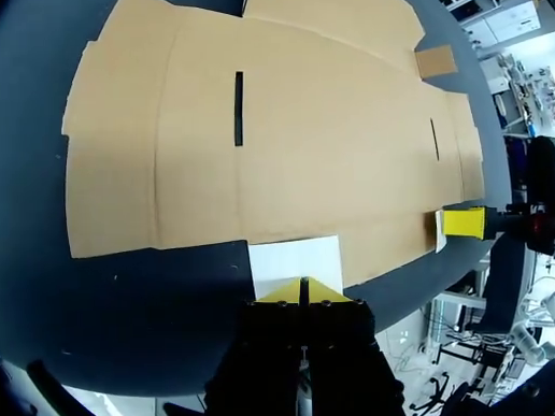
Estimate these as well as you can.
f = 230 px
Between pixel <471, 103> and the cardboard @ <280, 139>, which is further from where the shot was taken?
Farther: pixel <471, 103>
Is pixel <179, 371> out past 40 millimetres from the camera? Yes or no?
Yes.
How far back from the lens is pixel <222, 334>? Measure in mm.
Around 99 millimetres.
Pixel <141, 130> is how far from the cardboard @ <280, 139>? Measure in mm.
Roughly 69 millimetres.
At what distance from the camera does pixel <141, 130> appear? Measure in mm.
It's roughly 84 millimetres from the lens.
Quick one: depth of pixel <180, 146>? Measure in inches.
Depth: 3.7 inches.
